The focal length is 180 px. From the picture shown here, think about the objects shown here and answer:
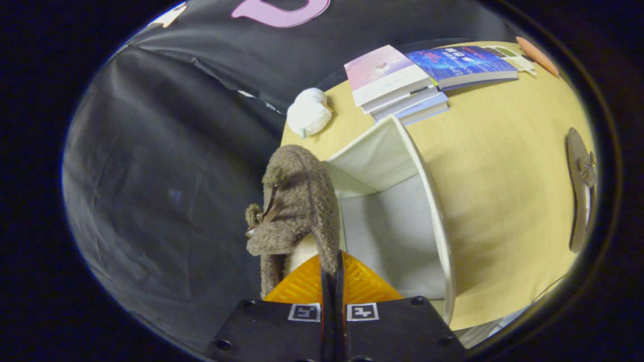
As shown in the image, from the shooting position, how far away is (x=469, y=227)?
19.6cm

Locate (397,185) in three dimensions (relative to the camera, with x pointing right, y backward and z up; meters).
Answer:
(0.128, -0.294, -0.008)

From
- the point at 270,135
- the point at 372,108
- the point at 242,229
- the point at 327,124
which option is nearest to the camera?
the point at 372,108

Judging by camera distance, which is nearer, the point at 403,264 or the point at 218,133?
the point at 403,264

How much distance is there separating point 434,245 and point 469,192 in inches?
4.34

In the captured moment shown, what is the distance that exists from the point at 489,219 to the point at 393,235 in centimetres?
16.0

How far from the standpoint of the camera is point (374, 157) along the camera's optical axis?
22.0 cm

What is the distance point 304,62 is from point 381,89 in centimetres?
50.3

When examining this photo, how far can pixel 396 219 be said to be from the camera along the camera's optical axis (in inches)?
10.74

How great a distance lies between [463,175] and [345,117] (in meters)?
0.35

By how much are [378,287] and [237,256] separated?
597 millimetres

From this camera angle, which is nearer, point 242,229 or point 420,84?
point 420,84

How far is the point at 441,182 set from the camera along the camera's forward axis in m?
0.25

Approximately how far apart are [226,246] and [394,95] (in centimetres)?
68.0

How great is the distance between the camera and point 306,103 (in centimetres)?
45.9

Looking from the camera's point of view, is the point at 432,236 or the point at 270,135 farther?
the point at 270,135

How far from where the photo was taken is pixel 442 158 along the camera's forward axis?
26.3 cm

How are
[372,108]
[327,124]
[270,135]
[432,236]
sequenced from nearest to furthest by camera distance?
[432,236]
[372,108]
[327,124]
[270,135]

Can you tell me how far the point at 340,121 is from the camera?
18.68 inches

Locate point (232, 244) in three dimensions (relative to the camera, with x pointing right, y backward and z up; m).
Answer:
(-0.313, -0.542, -0.248)

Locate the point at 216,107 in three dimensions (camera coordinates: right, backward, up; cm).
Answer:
(-45.3, -62.1, 35.8)

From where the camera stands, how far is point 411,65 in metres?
0.26

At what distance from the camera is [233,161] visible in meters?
0.66
